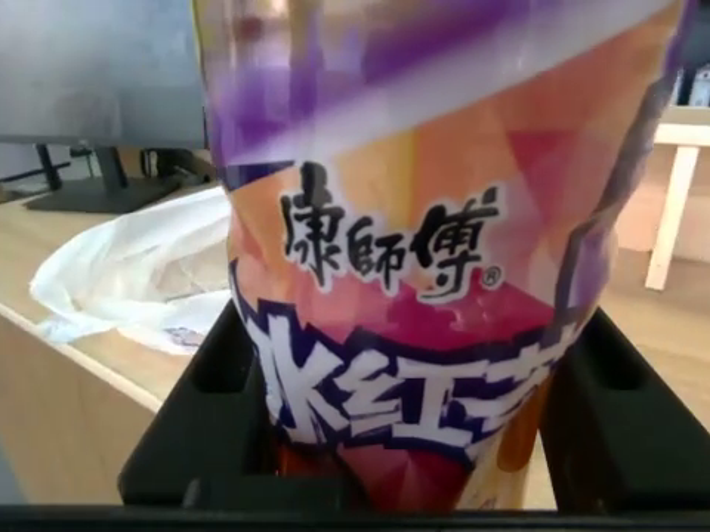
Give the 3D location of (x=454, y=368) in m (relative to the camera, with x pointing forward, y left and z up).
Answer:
(0.067, -0.014, -0.014)

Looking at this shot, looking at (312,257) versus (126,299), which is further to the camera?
(126,299)

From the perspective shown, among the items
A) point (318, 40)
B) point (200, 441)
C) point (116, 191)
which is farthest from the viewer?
point (116, 191)

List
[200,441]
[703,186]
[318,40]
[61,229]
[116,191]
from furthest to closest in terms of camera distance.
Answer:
1. [116,191]
2. [61,229]
3. [703,186]
4. [200,441]
5. [318,40]

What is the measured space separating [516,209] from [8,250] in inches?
34.45

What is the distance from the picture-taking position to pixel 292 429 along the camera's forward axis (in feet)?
0.255

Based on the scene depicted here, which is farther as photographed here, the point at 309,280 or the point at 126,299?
the point at 126,299

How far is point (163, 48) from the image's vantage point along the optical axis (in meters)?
0.824

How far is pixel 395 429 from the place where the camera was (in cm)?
7.2

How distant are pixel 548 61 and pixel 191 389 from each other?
0.071m

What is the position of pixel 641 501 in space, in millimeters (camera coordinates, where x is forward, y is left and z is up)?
(64, -39, -32)

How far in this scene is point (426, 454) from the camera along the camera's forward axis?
0.245 feet

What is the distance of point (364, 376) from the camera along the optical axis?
0.222 ft

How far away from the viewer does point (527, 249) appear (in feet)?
0.199

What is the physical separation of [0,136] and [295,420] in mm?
1162

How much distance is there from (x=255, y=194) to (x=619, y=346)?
2.84 inches

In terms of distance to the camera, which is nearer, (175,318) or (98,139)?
(175,318)

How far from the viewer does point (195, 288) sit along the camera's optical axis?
59.1 centimetres

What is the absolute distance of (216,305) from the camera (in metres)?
0.441

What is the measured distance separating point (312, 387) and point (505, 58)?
0.050 meters

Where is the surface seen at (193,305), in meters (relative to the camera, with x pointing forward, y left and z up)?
(0.440, 0.147, -0.036)

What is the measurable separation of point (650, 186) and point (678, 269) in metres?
0.105

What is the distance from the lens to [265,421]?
0.265 feet
